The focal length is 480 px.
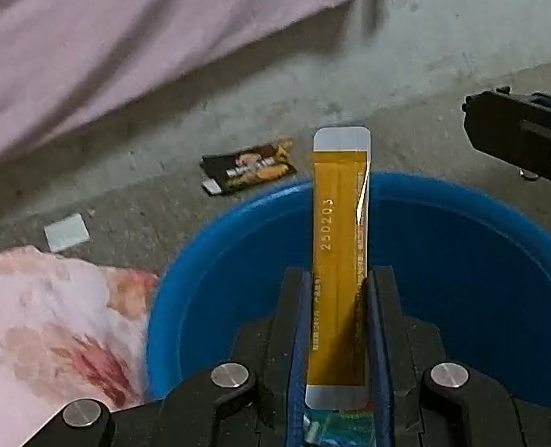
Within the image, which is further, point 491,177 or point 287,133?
point 287,133

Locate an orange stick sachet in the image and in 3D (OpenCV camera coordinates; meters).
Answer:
[340,228], at (0.016, 0.001, 0.116)

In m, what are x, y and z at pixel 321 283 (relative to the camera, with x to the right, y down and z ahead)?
(0.011, 0.014, 0.113)

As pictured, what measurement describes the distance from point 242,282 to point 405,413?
25.8 cm

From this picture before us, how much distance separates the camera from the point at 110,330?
26.7 cm

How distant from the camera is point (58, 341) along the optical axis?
8.96 inches

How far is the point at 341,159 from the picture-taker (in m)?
0.12

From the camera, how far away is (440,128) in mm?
1212

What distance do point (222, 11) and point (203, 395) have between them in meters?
0.92

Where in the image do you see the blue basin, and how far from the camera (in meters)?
[487, 252], 0.305 meters

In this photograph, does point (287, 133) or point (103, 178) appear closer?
point (103, 178)

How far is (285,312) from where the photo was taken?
9.8 centimetres

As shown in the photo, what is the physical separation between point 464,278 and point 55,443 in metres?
0.31

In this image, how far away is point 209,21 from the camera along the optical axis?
0.88 metres

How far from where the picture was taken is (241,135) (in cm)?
116.5

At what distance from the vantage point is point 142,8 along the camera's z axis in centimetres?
80.0

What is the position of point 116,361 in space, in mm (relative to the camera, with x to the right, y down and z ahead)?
(-90, 79, 251)

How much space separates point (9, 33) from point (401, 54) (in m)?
0.97

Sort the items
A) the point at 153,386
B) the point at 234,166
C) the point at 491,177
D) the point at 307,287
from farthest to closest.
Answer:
the point at 234,166, the point at 491,177, the point at 153,386, the point at 307,287
